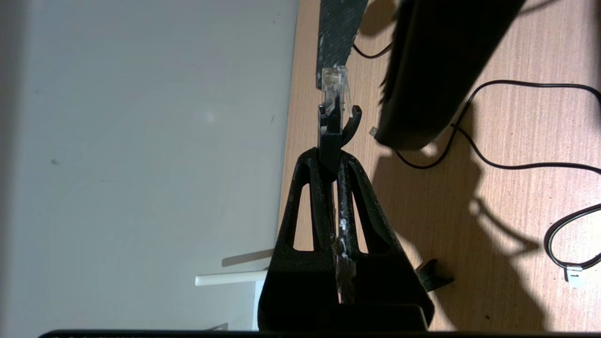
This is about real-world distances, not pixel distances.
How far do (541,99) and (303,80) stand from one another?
1.296 ft

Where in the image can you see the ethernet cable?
(334,91)

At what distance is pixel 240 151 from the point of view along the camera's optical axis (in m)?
0.527

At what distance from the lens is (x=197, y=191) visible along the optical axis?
473 millimetres

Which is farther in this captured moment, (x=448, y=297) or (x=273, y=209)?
(x=273, y=209)

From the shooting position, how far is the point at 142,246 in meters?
0.418

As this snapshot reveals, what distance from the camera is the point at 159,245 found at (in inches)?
17.20

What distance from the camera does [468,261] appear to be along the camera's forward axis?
1.223 feet

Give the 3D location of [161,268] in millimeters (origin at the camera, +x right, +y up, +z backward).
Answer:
(-204, -138, -441)

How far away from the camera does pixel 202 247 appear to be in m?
0.486

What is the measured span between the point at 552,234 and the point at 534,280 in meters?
0.053

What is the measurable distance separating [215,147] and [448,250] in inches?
14.59

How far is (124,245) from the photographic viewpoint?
15.73 inches

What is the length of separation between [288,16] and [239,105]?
214 millimetres

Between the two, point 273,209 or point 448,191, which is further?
point 273,209

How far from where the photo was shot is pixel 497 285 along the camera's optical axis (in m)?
0.348

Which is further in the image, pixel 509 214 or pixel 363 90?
pixel 363 90

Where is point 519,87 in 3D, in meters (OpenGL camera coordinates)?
(0.254, 0.102, -0.353)
